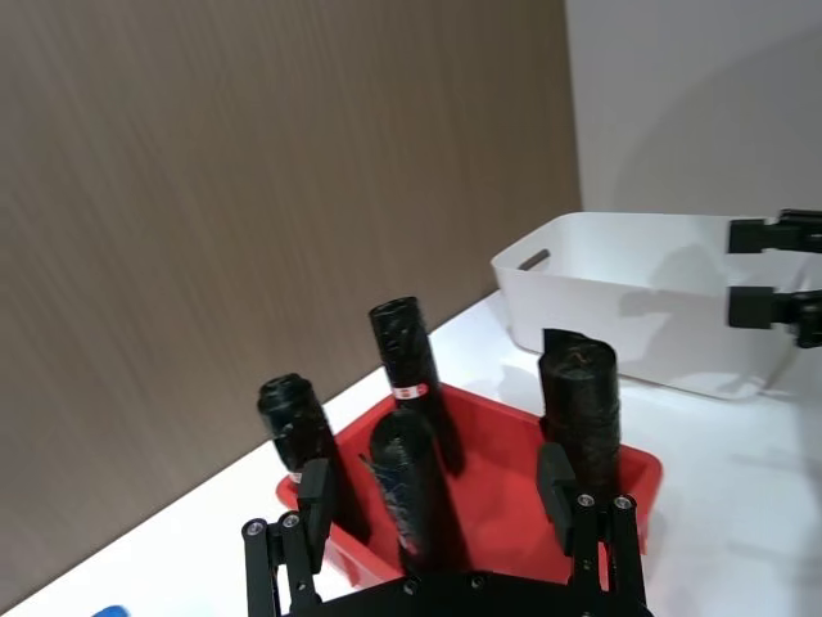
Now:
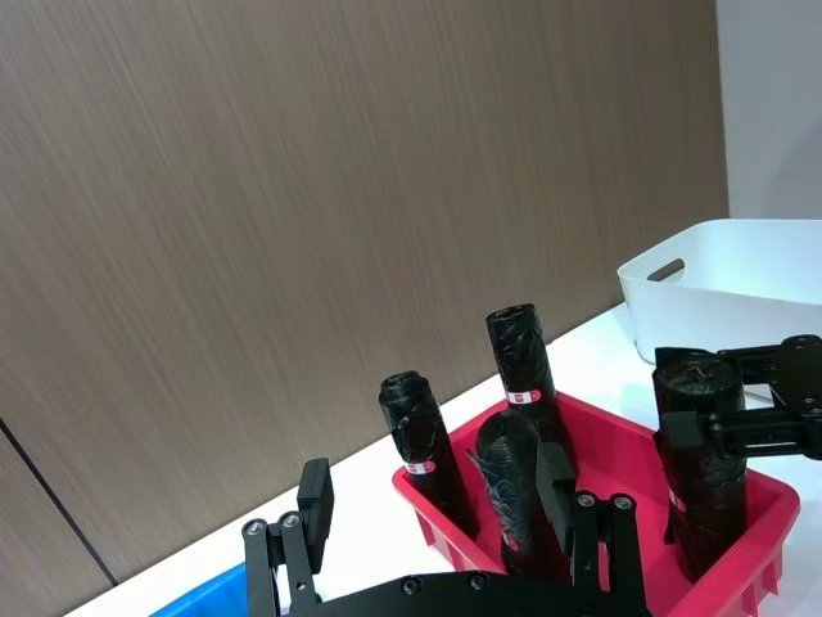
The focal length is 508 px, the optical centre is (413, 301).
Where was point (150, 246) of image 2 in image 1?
out of view
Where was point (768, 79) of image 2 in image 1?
[611, 85]
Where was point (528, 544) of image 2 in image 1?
[427, 546]
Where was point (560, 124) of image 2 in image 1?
[432, 115]
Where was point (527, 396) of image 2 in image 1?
[413, 391]
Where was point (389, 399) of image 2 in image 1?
[270, 405]
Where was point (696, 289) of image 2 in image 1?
[563, 277]
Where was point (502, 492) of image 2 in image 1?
[399, 497]
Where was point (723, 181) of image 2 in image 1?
[577, 177]
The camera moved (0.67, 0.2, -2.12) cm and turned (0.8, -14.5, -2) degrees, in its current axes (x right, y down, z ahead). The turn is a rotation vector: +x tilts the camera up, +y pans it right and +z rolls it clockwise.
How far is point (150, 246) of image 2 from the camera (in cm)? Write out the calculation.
Same point in image 1: out of view, so can't triangulate
Depth by eye ~ 47.7 cm
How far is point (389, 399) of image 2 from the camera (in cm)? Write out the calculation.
Same point in image 1: (270, 405)
Lens distortion: small
With the camera's turn undone = (270, 405) rotated by (-0.8, 14.5, 2) degrees = (398, 406)
Shift in x = 398 - 389 = 9 px, too small to triangulate
Depth by eye ~ 38.9 cm
